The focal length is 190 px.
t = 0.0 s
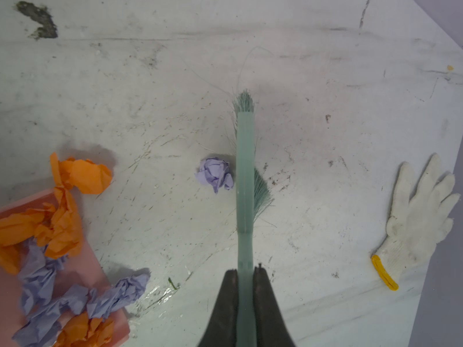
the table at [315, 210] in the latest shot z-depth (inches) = 9.9
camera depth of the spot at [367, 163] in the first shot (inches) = 10.6
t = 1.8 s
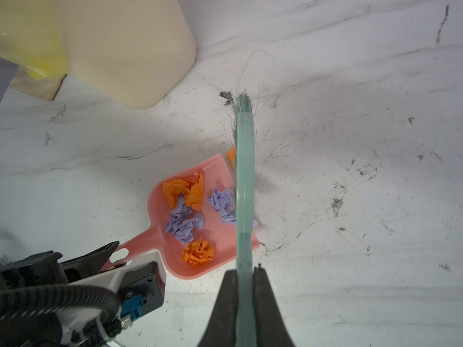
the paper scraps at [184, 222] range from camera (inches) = 12.5
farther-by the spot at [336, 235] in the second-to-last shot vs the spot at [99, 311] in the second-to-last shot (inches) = 3.7
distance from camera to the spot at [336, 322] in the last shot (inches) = 10.8
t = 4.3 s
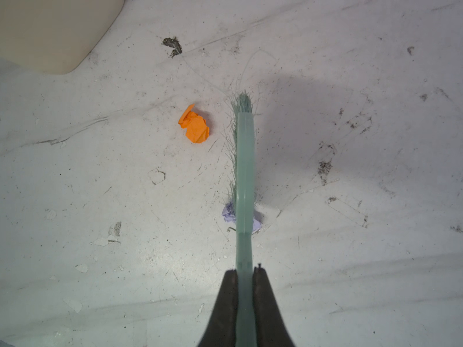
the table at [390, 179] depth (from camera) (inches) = 8.6
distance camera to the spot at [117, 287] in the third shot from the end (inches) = 7.2
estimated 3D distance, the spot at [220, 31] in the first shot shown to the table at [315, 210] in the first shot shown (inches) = 9.0
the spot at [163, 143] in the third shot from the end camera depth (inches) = 7.9
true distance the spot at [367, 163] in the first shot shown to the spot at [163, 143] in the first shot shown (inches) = 10.8
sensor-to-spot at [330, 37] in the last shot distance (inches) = 9.3
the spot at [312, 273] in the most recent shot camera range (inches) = 9.1
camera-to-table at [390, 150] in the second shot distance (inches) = 11.3
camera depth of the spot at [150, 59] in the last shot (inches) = 10.9
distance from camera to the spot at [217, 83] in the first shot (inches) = 8.3
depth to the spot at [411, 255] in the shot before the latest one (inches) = 10.4
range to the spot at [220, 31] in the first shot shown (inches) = 8.2
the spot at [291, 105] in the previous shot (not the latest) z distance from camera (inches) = 13.1
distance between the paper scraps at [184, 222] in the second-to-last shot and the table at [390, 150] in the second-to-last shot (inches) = 13.3
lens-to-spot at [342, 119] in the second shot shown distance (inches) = 12.2
